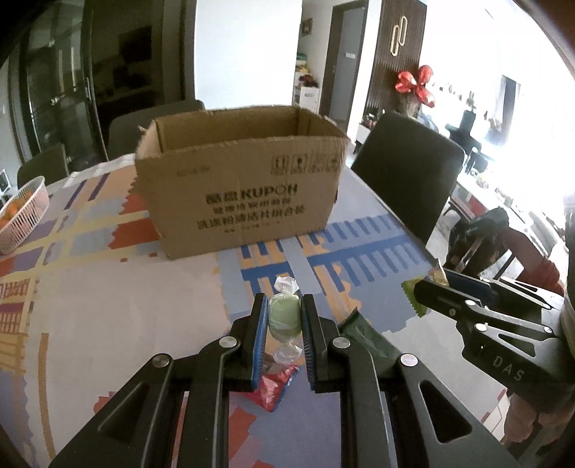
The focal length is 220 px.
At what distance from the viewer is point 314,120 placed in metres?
0.291

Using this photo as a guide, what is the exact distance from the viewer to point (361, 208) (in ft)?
1.264

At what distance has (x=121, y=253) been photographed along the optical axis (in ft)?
0.857

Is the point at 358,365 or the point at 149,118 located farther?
the point at 149,118

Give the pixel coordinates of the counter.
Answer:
[105, 306]

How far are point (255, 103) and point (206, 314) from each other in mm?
1315

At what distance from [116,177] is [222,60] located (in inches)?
38.76

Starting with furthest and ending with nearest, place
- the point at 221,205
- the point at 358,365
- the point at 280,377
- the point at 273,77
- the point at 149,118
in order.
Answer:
1. the point at 273,77
2. the point at 149,118
3. the point at 221,205
4. the point at 280,377
5. the point at 358,365

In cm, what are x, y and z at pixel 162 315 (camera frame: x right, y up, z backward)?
(-13.9, -8.9, -20.9)

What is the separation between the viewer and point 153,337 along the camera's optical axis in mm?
188

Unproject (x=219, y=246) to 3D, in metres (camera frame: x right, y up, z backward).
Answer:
(-0.087, -0.016, -0.277)

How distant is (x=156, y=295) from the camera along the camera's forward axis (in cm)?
22.5

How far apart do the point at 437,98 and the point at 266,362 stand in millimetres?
3438

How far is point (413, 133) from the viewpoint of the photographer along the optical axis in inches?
24.17

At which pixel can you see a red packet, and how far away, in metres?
(274, 389), 0.160 metres

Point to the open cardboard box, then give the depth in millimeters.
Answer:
[239, 187], 222 millimeters

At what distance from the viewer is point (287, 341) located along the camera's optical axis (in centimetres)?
10.7

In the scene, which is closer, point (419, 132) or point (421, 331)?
point (421, 331)

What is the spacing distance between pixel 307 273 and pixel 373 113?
2544 mm

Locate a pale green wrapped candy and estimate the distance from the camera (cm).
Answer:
(283, 317), 10.6 cm

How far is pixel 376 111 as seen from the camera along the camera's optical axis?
7.012 ft
